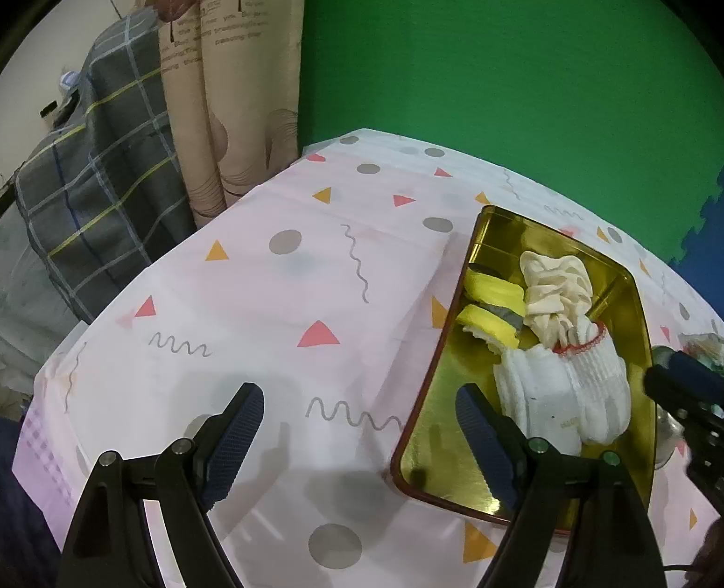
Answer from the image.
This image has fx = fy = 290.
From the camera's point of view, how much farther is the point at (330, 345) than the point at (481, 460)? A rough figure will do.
11 centimeters
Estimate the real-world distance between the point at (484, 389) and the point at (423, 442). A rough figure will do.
6 centimeters
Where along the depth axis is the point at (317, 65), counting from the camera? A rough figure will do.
43 centimeters
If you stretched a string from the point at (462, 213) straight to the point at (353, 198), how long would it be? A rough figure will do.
12 centimeters
